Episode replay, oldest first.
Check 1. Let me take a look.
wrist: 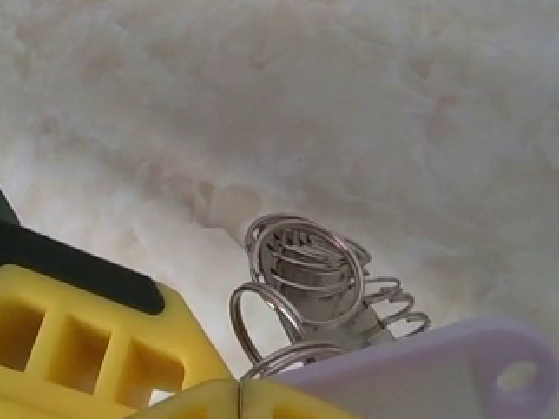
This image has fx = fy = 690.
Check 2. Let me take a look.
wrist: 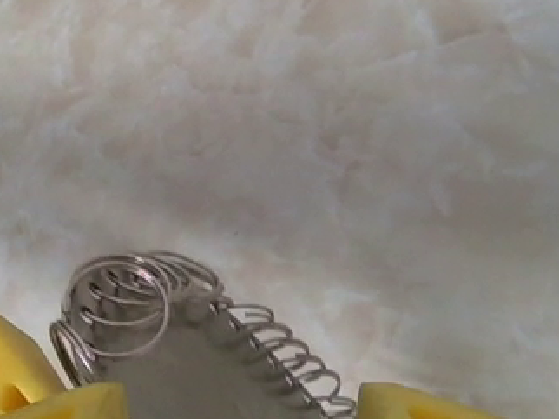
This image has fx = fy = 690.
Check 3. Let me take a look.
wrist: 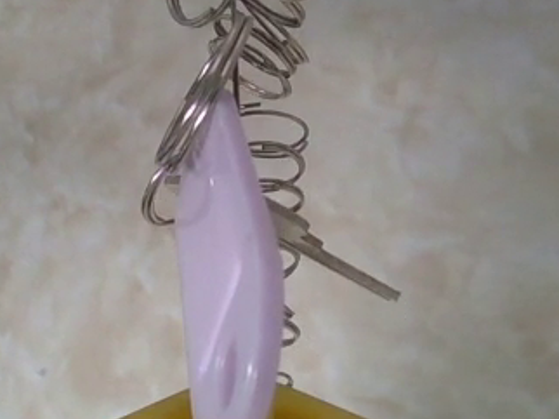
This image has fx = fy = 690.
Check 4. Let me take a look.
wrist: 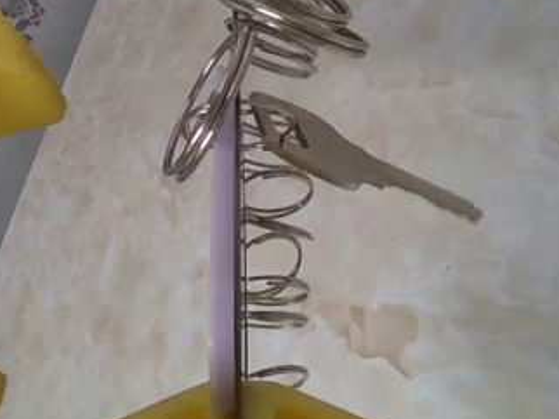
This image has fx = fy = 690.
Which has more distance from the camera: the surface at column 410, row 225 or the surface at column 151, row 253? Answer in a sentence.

Between the surface at column 151, row 253 and the surface at column 410, row 225, the greater distance from the camera belongs to the surface at column 151, row 253.

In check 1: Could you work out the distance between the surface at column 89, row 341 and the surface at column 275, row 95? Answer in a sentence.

From the surface at column 89, row 341 to the surface at column 275, row 95 it is 24.1 cm.

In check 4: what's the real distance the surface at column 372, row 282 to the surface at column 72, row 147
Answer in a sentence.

The surface at column 372, row 282 and the surface at column 72, row 147 sit about 40.7 cm from each other.

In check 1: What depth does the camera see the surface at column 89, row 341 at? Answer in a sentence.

The estimated depth of the surface at column 89, row 341 from the camera is 10.9 cm.

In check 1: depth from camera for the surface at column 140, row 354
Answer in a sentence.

In camera coordinates, the surface at column 140, row 354 has a depth of 11.1 cm.

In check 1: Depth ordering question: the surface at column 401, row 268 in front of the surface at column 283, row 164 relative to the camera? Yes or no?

yes

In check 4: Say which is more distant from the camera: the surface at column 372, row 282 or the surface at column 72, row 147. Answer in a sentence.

Comparing the surface at column 72, row 147 and the surface at column 372, row 282, the more distant object is the surface at column 72, row 147.

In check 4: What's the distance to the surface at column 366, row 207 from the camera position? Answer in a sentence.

Looking through the camera, the surface at column 366, row 207 is about 33.0 cm away.

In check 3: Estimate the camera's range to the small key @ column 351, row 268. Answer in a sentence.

The depth of the small key @ column 351, row 268 is 28.5 cm.

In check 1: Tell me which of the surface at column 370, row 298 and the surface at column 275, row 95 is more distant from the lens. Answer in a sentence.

Between the surface at column 370, row 298 and the surface at column 275, row 95, the one lying at greater depth is the surface at column 275, row 95.

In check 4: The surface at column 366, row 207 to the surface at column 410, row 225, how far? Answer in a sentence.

The actual distance between the surface at column 366, row 207 and the surface at column 410, row 225 is close to 2.8 cm.

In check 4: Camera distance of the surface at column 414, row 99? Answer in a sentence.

The estimated depth of the surface at column 414, row 99 from the camera is 32.8 cm.

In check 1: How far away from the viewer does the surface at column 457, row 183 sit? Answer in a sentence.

From the lens, the surface at column 457, row 183 is about 27.9 cm away.

